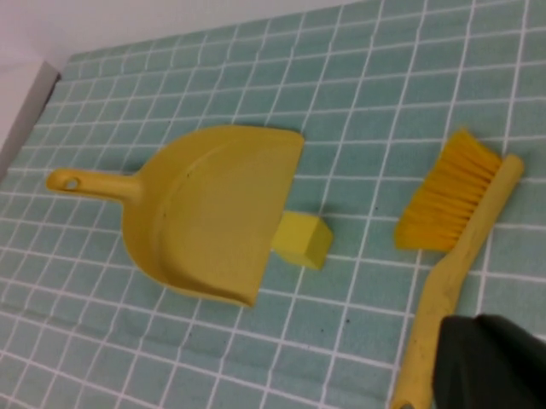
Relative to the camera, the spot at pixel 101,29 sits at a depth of 73 cm.
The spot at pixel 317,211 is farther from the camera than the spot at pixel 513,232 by 9 cm.
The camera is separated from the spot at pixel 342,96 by 53 cm.
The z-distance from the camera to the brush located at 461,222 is 39 cm.
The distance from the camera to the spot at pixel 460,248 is 38 cm.
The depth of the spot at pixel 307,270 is 45 cm.
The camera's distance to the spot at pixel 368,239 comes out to 44 cm.
